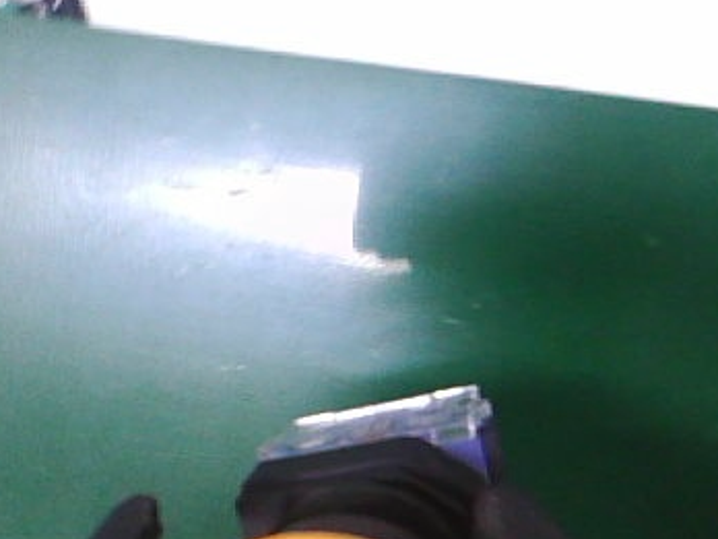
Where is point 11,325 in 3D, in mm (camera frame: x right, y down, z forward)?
(-77, 12, 221)

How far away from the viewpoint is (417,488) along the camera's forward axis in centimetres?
11.5

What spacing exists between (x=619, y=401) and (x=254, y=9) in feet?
0.492

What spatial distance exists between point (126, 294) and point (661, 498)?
0.394 feet

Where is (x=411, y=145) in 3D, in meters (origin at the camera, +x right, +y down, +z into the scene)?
(0.011, -0.026, 0.212)

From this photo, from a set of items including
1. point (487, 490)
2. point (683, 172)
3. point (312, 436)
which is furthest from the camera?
point (683, 172)

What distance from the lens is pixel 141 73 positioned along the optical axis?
216mm

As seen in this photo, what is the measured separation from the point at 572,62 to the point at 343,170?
0.317 ft

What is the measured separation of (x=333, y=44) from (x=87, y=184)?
95mm

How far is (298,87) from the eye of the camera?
214 millimetres

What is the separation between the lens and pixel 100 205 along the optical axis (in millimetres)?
219

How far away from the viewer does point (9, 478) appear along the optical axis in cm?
22.3

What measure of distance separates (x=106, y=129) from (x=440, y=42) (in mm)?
106

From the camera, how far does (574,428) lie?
21.2cm

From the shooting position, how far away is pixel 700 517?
211 millimetres

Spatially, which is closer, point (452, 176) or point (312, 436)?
point (312, 436)

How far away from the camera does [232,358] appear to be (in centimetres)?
21.8

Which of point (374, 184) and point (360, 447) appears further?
point (374, 184)

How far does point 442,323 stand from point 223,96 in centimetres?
6.7

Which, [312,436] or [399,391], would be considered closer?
[312,436]

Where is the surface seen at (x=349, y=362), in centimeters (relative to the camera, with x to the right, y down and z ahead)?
(-0.2, 2.0, 21.6)

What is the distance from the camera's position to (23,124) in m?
0.219

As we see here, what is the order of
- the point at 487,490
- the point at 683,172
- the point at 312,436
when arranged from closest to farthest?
the point at 487,490, the point at 312,436, the point at 683,172
